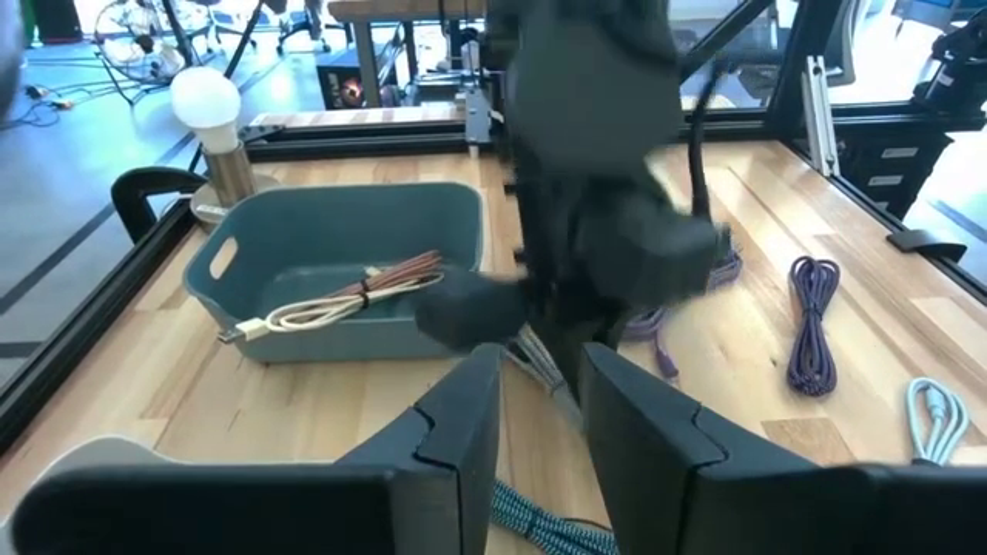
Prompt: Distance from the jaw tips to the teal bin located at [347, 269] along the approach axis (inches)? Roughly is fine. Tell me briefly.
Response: 14 in forward.

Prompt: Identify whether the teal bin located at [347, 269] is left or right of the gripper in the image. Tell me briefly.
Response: Left, that's it.

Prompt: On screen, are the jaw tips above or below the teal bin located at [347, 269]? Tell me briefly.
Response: In the photo, the jaw tips are below the teal bin located at [347, 269].

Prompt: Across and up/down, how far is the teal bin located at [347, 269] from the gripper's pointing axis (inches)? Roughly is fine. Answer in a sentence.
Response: The gripper should go 6 in left and 4 in down.

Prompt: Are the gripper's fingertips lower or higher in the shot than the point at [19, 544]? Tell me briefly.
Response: In the shot, the gripper's fingertips appear higher than the point at [19, 544].

